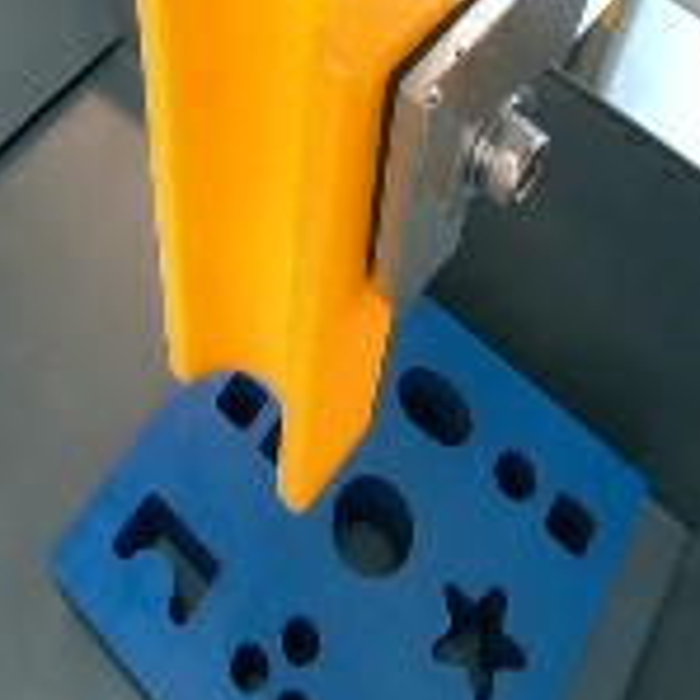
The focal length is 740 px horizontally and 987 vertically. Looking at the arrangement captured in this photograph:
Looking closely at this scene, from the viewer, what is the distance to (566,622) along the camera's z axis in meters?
0.384

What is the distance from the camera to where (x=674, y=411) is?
1.441ft

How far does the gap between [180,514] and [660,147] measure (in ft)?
0.929

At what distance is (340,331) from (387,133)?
0.122 feet

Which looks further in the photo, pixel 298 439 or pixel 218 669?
pixel 218 669

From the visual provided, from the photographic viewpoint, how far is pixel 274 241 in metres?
0.159

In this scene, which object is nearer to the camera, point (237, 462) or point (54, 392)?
point (237, 462)

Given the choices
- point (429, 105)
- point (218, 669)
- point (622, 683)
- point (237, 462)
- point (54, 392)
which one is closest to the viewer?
point (429, 105)

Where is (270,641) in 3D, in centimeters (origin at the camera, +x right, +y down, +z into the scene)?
(-4.0, 10.6, 36.2)

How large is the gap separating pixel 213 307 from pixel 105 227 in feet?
1.215

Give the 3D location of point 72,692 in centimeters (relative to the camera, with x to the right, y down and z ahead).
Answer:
(-14.9, 13.9, 38.8)

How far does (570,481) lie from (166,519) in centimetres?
22.0

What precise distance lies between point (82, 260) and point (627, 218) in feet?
1.133

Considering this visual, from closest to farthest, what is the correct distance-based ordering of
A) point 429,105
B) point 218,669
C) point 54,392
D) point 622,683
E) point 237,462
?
point 429,105 → point 218,669 → point 237,462 → point 622,683 → point 54,392

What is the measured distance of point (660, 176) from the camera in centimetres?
38.9

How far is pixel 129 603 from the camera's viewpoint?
0.360 m

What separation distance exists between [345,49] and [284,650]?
312 mm

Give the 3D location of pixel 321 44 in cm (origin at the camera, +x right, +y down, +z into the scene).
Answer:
(-0.4, -3.3, 10.5)

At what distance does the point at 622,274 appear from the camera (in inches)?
16.58

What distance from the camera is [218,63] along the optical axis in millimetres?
133

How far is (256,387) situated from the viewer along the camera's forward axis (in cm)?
42.9

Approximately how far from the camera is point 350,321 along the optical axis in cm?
14.5

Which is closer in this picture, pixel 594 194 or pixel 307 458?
pixel 307 458
